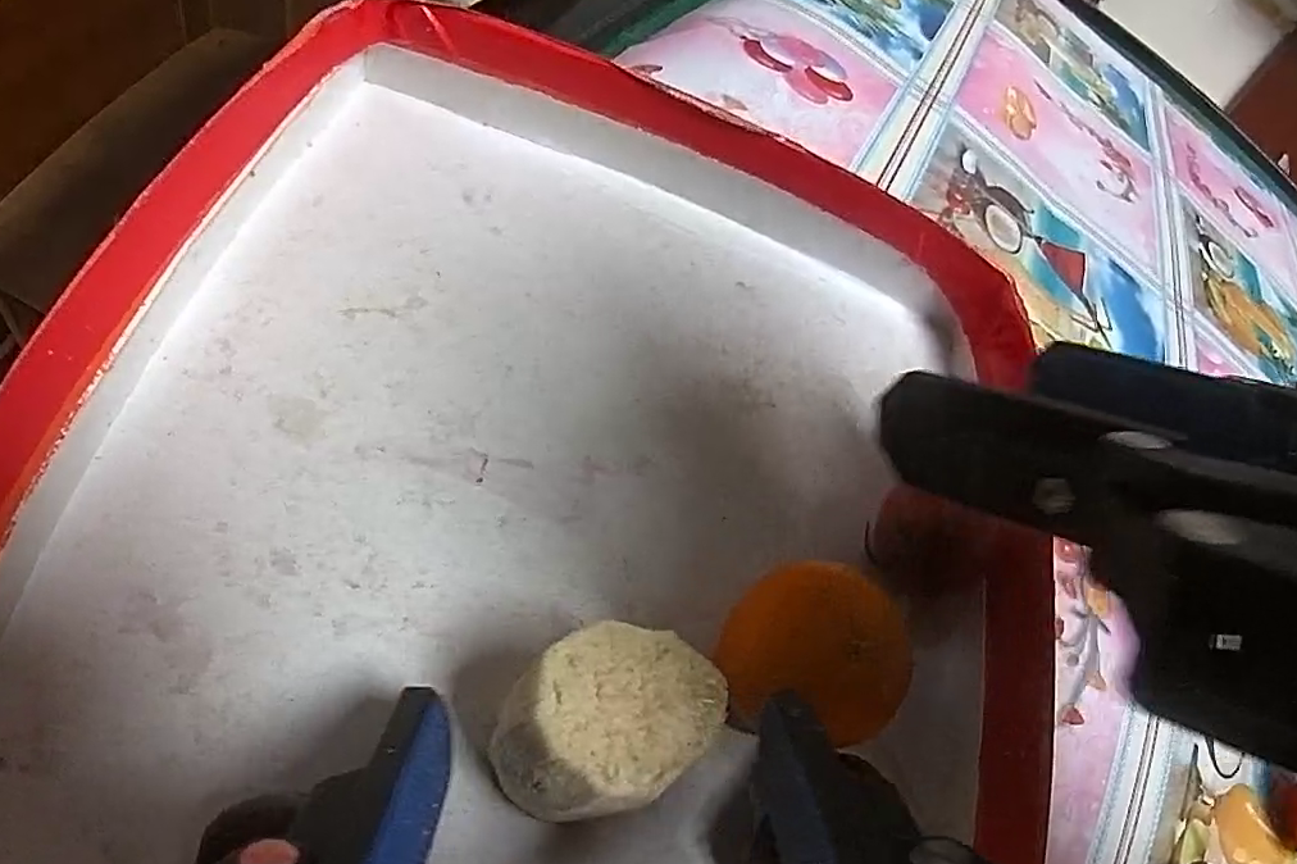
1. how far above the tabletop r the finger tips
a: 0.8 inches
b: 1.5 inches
a
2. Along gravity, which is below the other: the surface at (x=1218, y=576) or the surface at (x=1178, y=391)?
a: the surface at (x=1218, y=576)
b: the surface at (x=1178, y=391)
b
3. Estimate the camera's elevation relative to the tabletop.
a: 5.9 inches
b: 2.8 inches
a
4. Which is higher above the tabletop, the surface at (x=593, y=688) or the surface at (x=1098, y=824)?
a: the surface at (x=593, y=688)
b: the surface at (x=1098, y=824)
a
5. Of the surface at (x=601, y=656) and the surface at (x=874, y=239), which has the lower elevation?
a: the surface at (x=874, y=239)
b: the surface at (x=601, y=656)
a
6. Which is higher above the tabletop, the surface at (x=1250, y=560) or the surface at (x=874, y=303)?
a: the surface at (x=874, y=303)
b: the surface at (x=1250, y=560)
b
